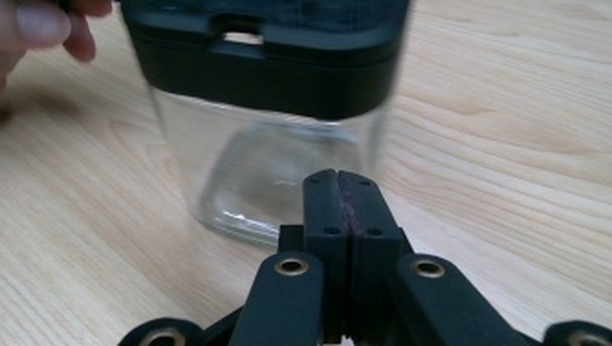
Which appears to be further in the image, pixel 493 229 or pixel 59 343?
pixel 493 229

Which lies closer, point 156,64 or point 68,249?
point 156,64

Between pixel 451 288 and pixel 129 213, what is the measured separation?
0.454 ft

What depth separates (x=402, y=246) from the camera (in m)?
0.078

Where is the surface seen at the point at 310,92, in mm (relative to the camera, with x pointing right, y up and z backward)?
(1, 22, -108)

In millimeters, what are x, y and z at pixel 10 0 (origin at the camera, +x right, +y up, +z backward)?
(-114, 66, -155)

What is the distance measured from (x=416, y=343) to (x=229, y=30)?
0.088 meters

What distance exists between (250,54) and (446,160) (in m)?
0.118

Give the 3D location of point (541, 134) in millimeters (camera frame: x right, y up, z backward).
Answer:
(118, 19, -201)

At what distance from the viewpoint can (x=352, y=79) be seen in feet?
0.346

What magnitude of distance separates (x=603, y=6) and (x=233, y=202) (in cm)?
32.5

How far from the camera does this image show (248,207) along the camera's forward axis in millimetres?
161

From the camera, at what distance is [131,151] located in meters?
0.191

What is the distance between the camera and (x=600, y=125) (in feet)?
0.675

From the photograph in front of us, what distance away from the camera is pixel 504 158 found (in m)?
0.188

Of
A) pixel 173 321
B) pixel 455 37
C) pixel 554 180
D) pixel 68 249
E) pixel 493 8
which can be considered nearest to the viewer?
pixel 173 321

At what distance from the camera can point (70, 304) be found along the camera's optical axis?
0.135m

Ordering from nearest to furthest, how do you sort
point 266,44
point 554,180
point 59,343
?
point 266,44, point 59,343, point 554,180

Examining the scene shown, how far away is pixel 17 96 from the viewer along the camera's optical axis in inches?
8.79

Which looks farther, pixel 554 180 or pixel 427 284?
pixel 554 180

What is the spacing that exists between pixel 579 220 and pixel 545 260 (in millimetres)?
29

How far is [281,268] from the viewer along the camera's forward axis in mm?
72

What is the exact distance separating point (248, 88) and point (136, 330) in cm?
7.1
